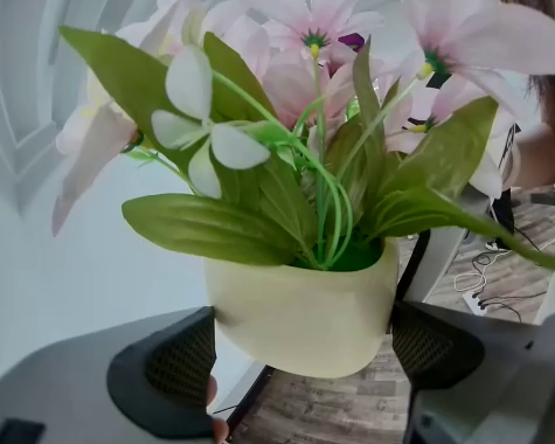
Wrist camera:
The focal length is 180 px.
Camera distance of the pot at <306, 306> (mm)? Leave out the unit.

70

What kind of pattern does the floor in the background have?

Wood-grain planks

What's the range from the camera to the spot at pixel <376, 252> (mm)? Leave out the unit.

80

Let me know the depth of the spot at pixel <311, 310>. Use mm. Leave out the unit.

70

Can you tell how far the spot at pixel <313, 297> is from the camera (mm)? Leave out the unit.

69

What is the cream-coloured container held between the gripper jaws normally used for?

Holding plants or flowers

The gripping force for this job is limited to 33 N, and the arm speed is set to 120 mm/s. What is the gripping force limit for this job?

The gripping force is limited to 33 N.

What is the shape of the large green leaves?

Long ovals with pointed tips

